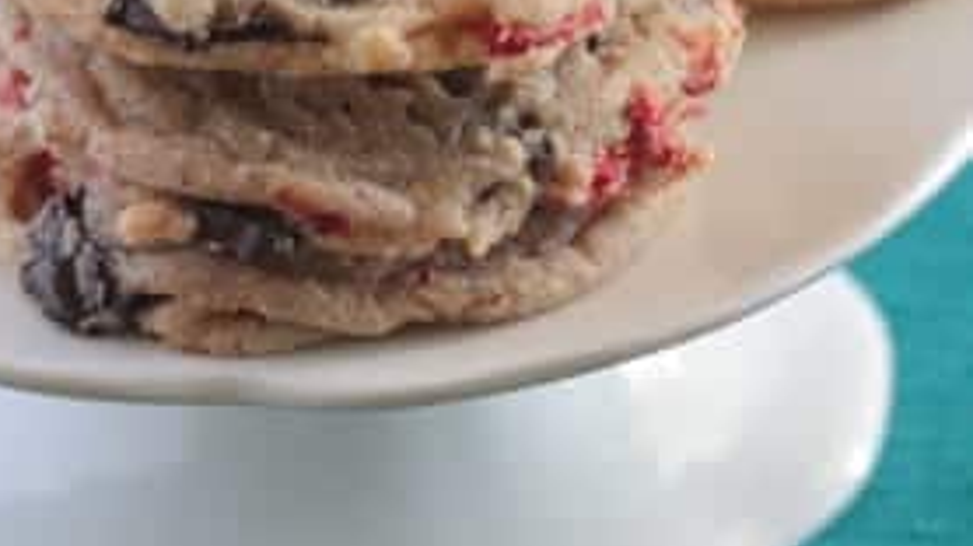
From where this photo was taken, how far away is the scalloped cake stand base located at (369, 530) (centimetres)? 61.3 cm
From where this photo was taken, how far away is the chocolate chunk located at (215, 33) (centimetres)? 54.1 cm
From where this photo was taken, how far away is the spot at pixel (85, 260) (centimetres)? 55.9 cm
From where this photo was taken, how far away is the cookie located at (323, 183) (centimetres)? 54.7 cm
From where this photo was taken, how far away is the spot at pixel (12, 253) (centimetres)? 56.8 cm
